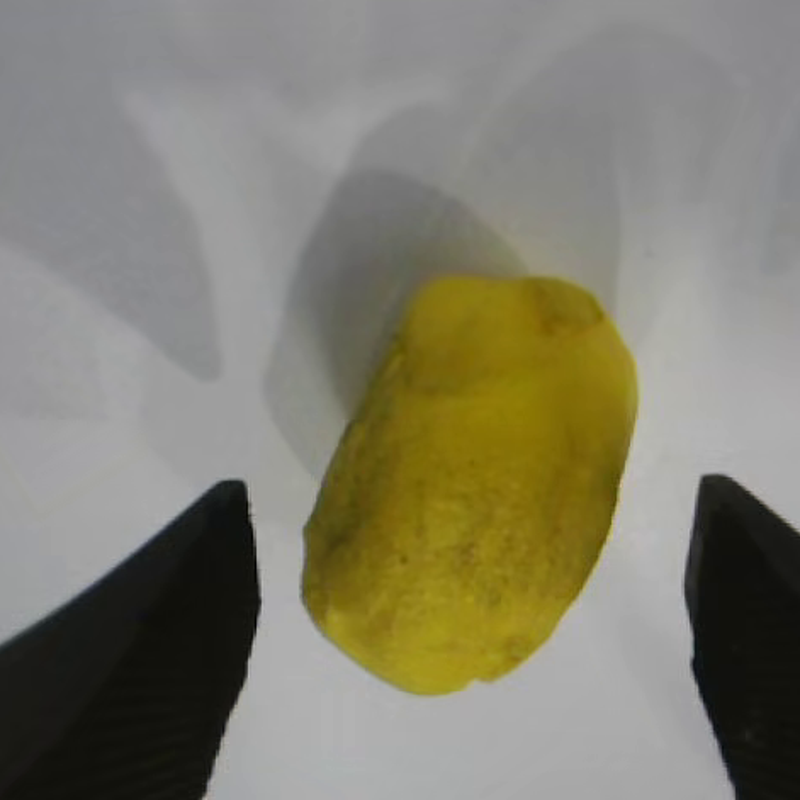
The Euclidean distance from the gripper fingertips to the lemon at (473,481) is 1.0cm.
